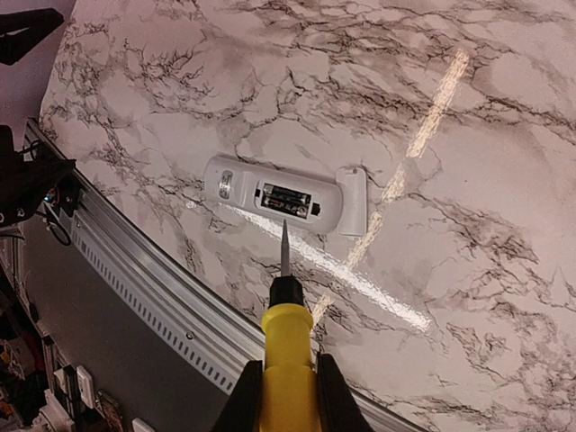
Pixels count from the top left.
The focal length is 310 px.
what is distance of point x=238, y=74 to the camera It's 11.6 inches away.
What's the distance to point x=468, y=417 from the camera position? It's 9.4 inches away.
From where the camera stands, is point x=62, y=355 or point x=155, y=389 closer? Closer: point x=155, y=389
